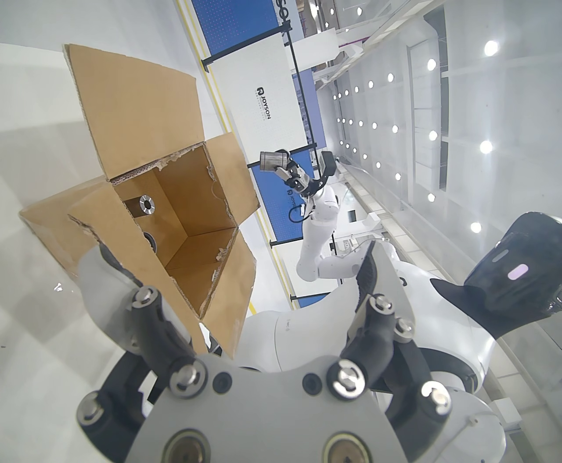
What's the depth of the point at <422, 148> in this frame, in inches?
195.4 in
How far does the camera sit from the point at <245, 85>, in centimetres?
265.8 cm
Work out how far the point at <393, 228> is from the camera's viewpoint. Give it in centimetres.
610.3 cm
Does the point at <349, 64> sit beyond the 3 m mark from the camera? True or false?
true
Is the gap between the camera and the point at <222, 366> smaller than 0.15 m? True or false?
true
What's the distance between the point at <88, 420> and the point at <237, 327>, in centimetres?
39.3 cm
